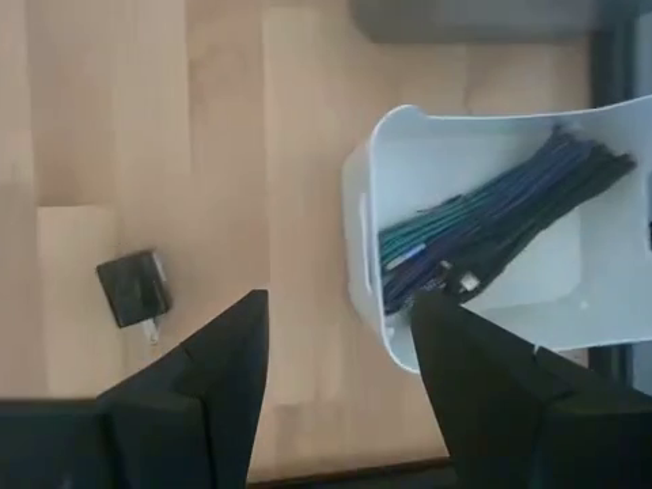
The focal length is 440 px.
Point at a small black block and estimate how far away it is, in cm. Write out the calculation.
Location: (133, 288)
Edge pixels: (110, 306), (167, 287)
Apparent size = sqrt((167 - 110)^2 + (306 - 287)^2) = 60 px
Physical size: about 3.2 cm
Depth = focal length * physical size / apparent size = 440 * 3.2 / 60 = 23.5 cm
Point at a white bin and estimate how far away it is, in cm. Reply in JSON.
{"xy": [537, 216], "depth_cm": 27.5}
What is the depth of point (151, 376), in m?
0.063
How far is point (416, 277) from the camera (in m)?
0.277
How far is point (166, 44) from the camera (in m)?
0.270
